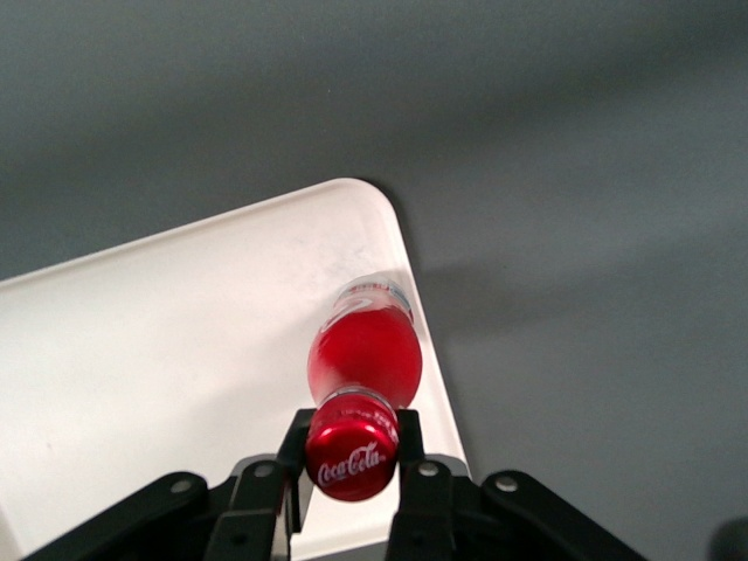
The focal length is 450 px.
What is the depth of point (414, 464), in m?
0.11
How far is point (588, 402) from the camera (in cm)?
32.4
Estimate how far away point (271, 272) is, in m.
0.31
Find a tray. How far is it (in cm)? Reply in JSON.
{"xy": [154, 351], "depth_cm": 32.5}
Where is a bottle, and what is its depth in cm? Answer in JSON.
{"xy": [365, 362], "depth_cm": 17.3}
